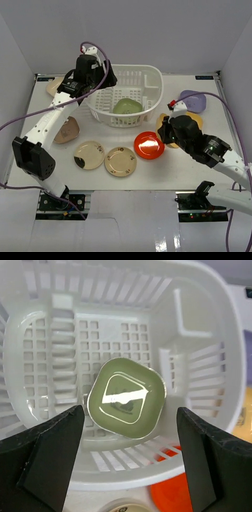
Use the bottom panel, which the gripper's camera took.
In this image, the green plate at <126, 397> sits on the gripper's left.
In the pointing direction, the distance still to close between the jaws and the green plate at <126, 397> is 6.0 inches.
